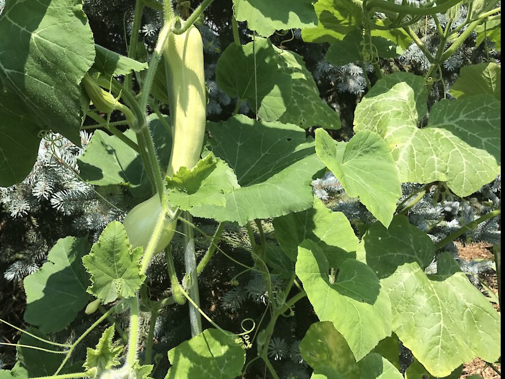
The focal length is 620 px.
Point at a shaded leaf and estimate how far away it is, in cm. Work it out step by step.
Pixel: (263, 169)
Edge pixels: (258, 121), (266, 215)
Size in the image = √((266 - 258)² + (215 - 121)²) = 94 px
Actual size ≈ 14.6 cm
Depth = focal length · actual size / size in the image = 620 · 14.6 / 94 = 96.3 cm
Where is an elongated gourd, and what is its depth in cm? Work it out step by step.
Pixel: (183, 129)
Edge pixels: (153, 252), (199, 31)
Size in the image = √((199 - 153)² + (252 - 31)²) = 226 px
Actual size ≈ 32.1 cm
Depth = focal length · actual size / size in the image = 620 · 32.1 / 226 = 88.1 cm
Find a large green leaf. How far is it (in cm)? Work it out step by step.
Pixel: (441, 140)
Edge pixels: (363, 99), (499, 164)
Size in the image = √((499 - 363)² + (164 - 99)²) = 151 px
Actual size ≈ 24.7 cm
Depth = focal length · actual size / size in the image = 620 · 24.7 / 151 = 101.4 cm
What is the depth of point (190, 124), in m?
0.880
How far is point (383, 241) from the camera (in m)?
1.076
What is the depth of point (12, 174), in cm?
79.7
